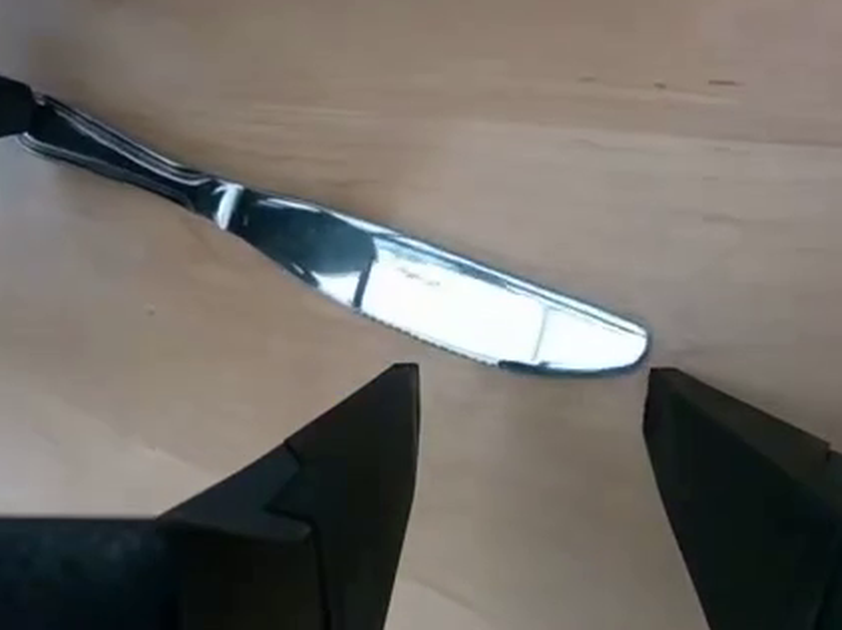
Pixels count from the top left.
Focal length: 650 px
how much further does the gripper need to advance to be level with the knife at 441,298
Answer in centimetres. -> 2.7 centimetres
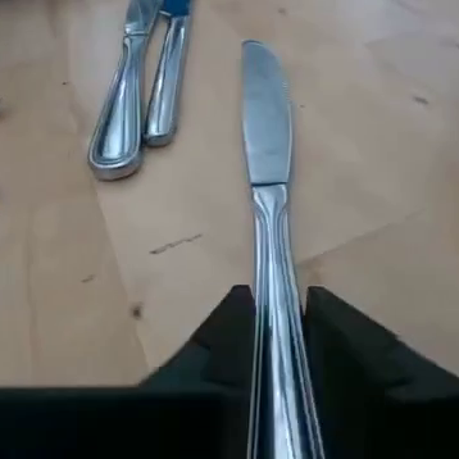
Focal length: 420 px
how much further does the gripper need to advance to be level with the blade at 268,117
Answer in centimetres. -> 8.2 centimetres
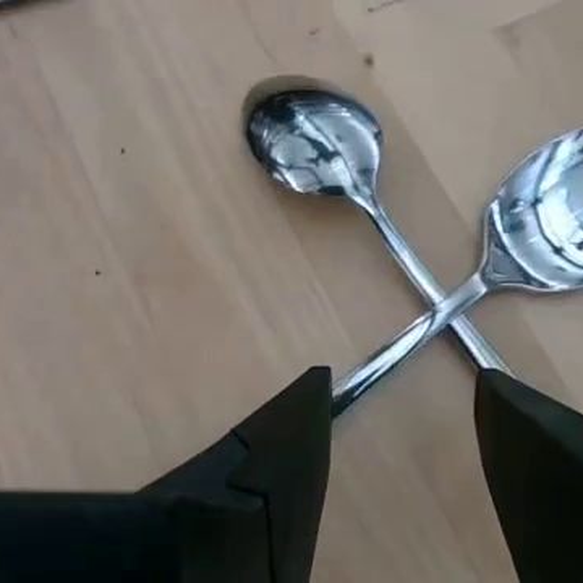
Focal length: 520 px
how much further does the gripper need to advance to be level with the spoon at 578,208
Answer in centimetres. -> 5.2 centimetres
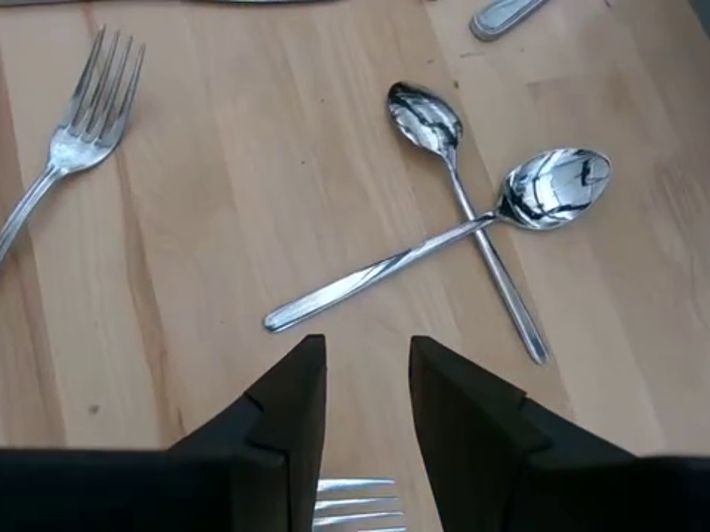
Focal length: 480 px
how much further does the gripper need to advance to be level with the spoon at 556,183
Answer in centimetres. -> 16.6 centimetres
